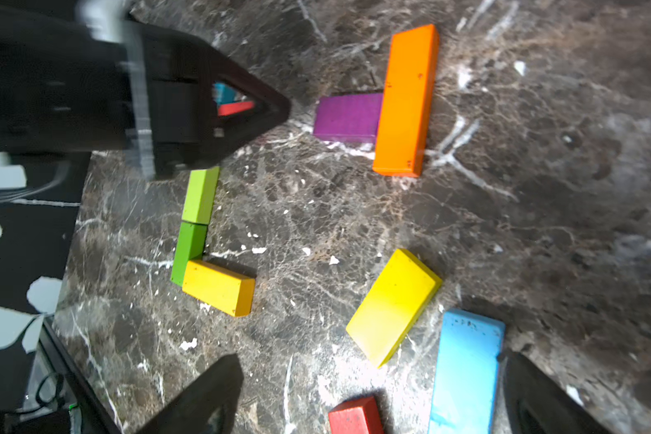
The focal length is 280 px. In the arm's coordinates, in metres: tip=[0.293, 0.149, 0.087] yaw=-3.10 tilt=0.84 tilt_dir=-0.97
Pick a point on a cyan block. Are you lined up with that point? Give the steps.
Cyan block: pixel (467, 366)
Spot straight below the gripper: (437, 331)
Error right in the picture ≈ 0.020 m
Error up in the picture ≈ -0.012 m
Picture right, in the arm's axes = (cos(yaw), sin(yaw)) = (cos(-3.10), sin(-3.10)) = (-0.999, -0.042)
Picture up, in the arm's axes = (-sin(yaw), cos(yaw)) = (0.042, -0.999)
Move = error right × picture right + error up × picture up = 0.020 × (-0.999, -0.042) + (-0.012) × (0.042, -0.999) = (-0.020, 0.011) m
Goal = tip + move = (0.293, 0.149) + (-0.020, 0.011) = (0.273, 0.160) m
Length of the move = √((-0.020)² + 0.011²) = 0.023 m
Lined up (within 0.02 m)? 0.023 ≥ 0.02, so no
